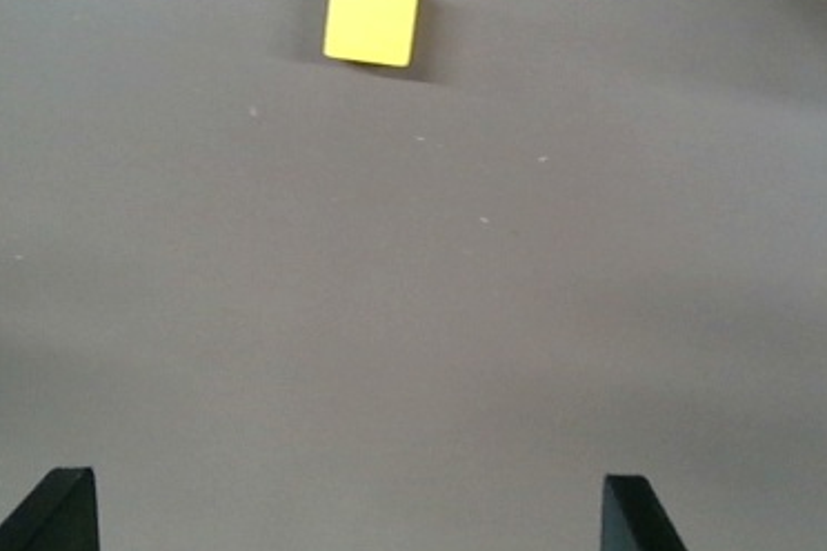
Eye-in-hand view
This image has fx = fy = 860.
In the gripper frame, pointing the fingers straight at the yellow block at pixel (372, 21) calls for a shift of 0.011 m to the left and 0.115 m up.
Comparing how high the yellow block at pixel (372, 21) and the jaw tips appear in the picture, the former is higher.
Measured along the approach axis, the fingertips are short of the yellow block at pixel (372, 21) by 0.363 m.
